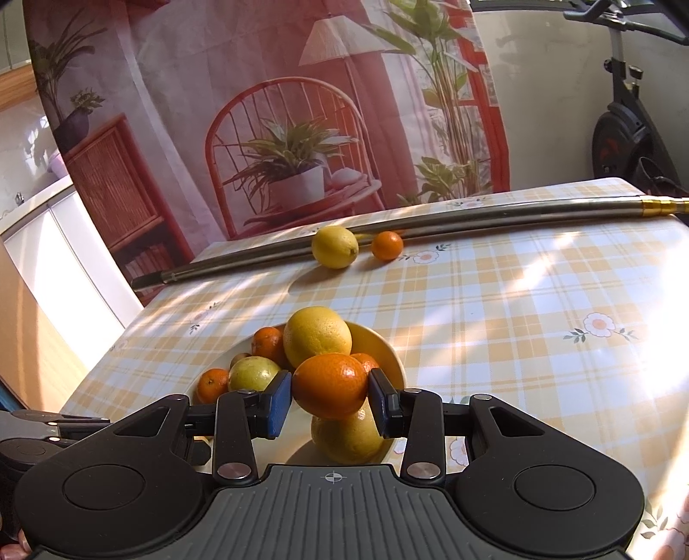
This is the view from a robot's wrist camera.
Query: Leaving out the nearer of the lemon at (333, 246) and the green-yellow round fruit at (252, 372) to the camera, is the green-yellow round fruit at (252, 372) the one left?
Result: no
Query: Counting pixel rows from the top of the image, which of the lemon or the green-yellow round fruit at (252, 372) has the lower row index?
Result: the lemon
